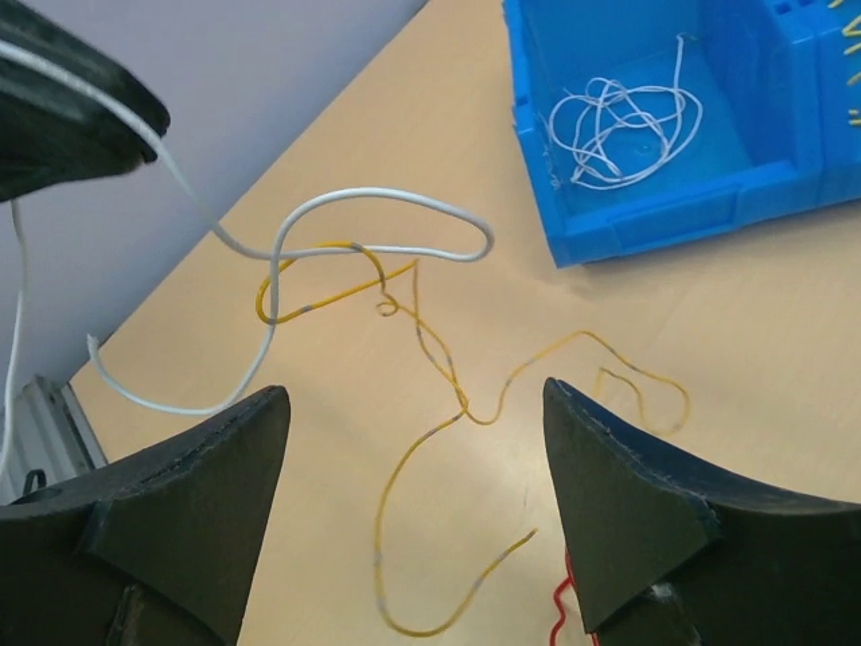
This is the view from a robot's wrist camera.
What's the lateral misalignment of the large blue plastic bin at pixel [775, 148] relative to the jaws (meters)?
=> right: 0.208 m
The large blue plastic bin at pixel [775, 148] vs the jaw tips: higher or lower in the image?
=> higher
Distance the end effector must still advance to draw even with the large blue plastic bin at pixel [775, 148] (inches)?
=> 7.8 in
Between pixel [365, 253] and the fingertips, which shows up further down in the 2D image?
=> the fingertips
